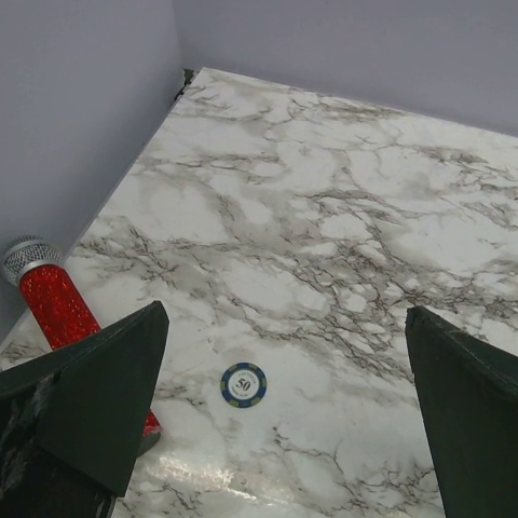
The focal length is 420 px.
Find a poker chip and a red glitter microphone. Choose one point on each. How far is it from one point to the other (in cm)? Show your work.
Poker chip: pixel (243, 382), depth ≈ 36.8 cm
Red glitter microphone: pixel (30, 263), depth ≈ 37.0 cm
Offset across the image ≈ 21.5 cm
Depth offset = 37.0 - 36.8 = 0.2 cm
Total distance = √(offset across the image² + depth offset²) = √(21.5² + 0.2²) = 21.5 cm
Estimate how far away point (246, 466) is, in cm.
33.0
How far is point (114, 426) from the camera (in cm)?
10.9
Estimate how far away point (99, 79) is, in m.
0.47
